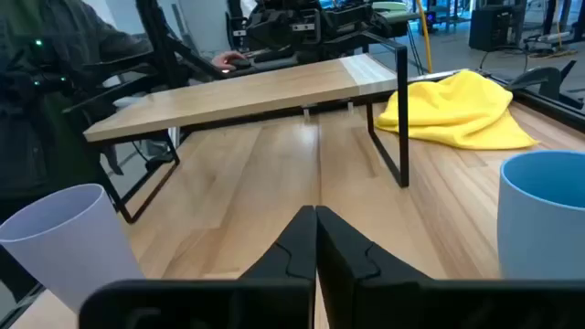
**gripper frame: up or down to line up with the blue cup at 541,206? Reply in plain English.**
You'd move down.

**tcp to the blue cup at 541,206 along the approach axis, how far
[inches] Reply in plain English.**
That'd be 2.8 in.

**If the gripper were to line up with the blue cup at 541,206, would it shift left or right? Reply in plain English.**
Looks like right.

